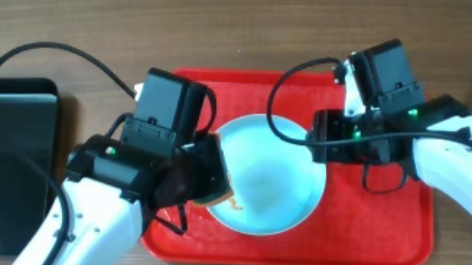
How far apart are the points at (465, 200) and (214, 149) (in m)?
0.274
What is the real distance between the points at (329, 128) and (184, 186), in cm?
22.4
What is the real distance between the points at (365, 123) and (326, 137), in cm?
5.5
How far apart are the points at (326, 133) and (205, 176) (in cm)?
17.0
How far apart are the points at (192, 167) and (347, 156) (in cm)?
21.8
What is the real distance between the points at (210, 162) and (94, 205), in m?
0.222
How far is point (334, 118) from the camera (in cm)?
80.2
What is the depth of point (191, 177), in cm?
67.4
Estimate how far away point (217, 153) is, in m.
0.714
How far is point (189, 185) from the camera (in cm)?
67.7
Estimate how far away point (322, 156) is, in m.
0.812
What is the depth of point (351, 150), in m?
0.804
